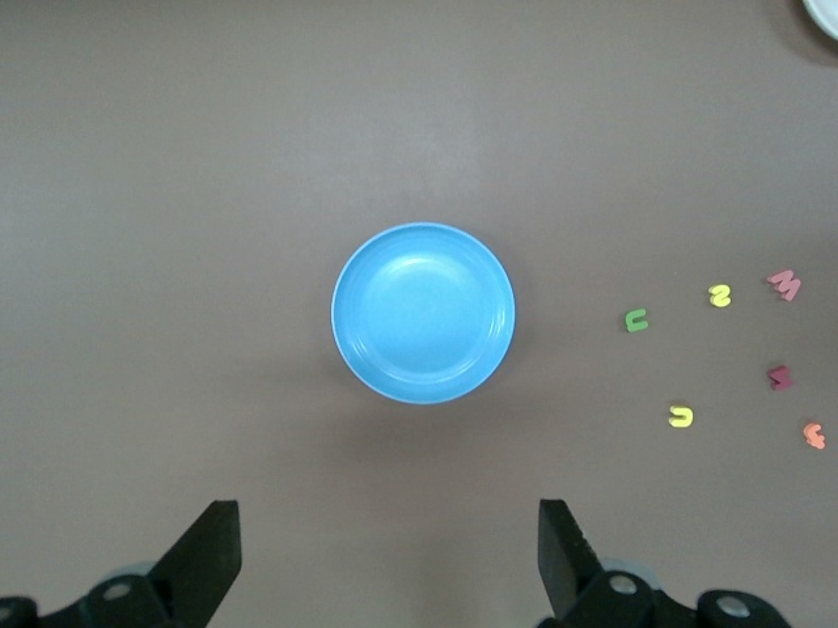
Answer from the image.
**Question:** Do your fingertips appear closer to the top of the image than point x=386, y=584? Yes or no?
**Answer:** Yes.

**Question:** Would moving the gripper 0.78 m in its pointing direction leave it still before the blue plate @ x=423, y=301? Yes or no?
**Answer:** no

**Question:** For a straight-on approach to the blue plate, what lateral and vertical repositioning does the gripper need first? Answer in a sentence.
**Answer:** Lining the jaws up with the blue plate requires a translation of 0.010 m right and 0.047 m up.

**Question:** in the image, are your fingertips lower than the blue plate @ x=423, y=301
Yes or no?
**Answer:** Yes.

